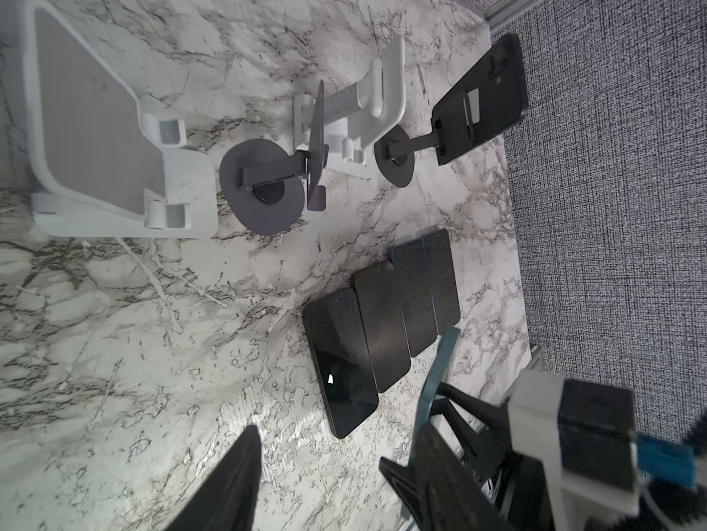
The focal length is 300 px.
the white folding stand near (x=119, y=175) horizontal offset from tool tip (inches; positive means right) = -4.0
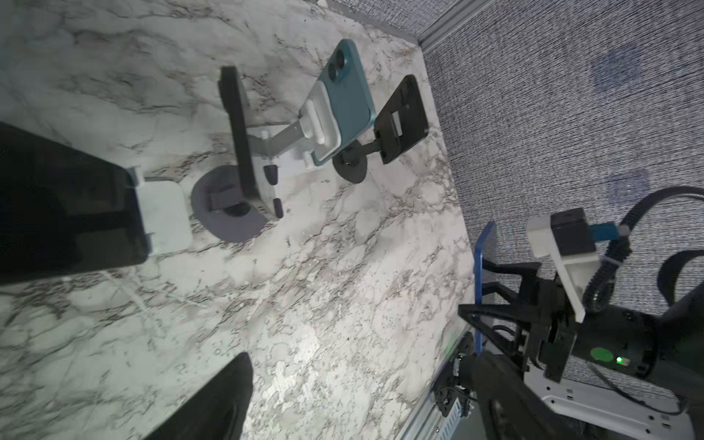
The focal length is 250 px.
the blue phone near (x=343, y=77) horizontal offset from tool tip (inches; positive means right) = -0.5
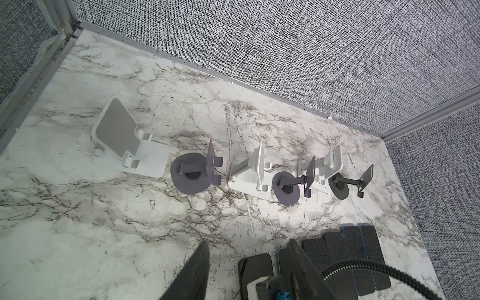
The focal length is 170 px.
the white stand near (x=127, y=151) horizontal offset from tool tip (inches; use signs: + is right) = -7.3
